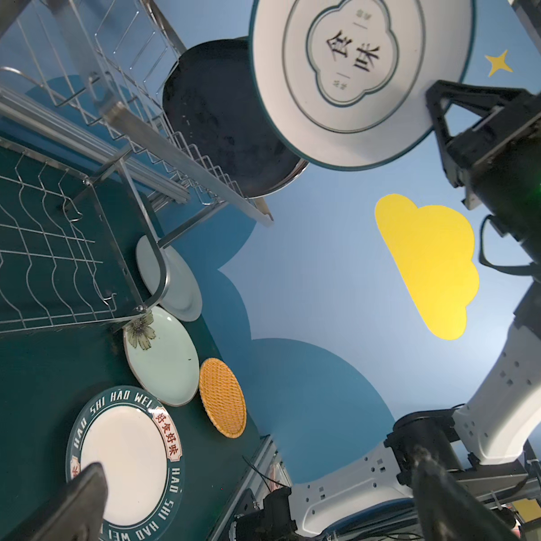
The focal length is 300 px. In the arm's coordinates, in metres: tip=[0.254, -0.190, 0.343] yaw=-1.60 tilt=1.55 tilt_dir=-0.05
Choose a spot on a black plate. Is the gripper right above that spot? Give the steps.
Black plate: at (222, 122)
Where the gripper would land: left of the picture
Gap right in the picture ≈ -0.100 m (measured in the arm's xy plane; from this camera angle, the point appears right of the landing spot)
Gap up in the picture ≈ 0.362 m
Picture right, in the arm's axes = (cos(yaw), sin(yaw)) = (cos(-1.60), sin(-1.60)) = (-0.029, -1.000)
Picture up, in the arm's axes = (-sin(yaw), cos(yaw)) = (1.000, -0.029)
Move = gap right × picture right + gap up × picture up = -0.100 × (-0.029, -1.000) + 0.362 × (1.000, -0.029) = (0.365, 0.090) m
Target = tip + move = (0.254, -0.190) + (0.365, 0.090) = (0.619, -0.100) m
Distance to move = √(0.365² + 0.090²) = 0.376 m
Lined up (within 0.02 m)? 0.376 ≥ 0.02, so no
